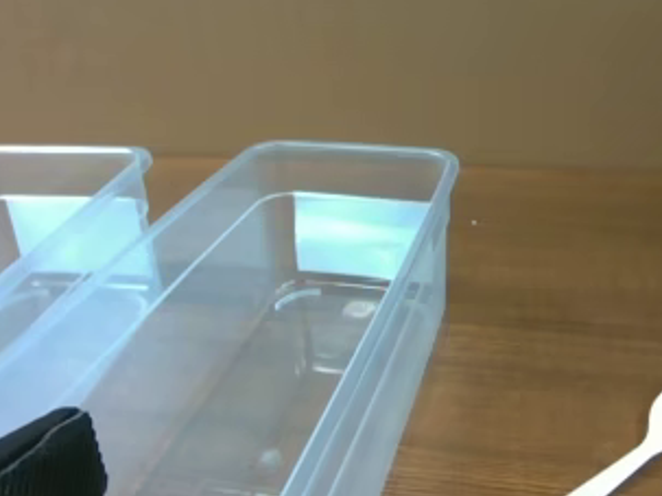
Q1. Which of these two is further from the camera: the spot at 612,221, the spot at 42,36?
A1. The spot at 42,36

Q2. Determine whether the spot at 514,151 is positioned farther from the camera than the spot at 333,202.
A2. Yes

Q3. Say the depth of the spot at 623,77.
A3. 53.6 centimetres

